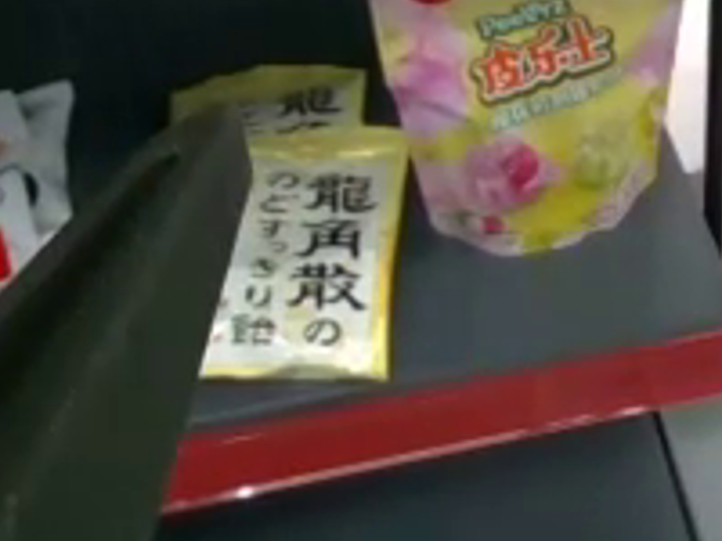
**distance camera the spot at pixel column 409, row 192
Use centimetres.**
78.5 cm, roughly.

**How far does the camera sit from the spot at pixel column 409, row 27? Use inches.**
25.0 in.

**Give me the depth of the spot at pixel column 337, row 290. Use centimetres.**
It's roughly 71.0 cm from the lens.

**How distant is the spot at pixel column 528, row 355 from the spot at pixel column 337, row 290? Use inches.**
About 4.7 in, straight-line.

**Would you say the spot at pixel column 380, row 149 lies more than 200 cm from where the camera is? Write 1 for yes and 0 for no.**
0

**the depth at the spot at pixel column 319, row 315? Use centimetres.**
I'd say 69.9 cm.

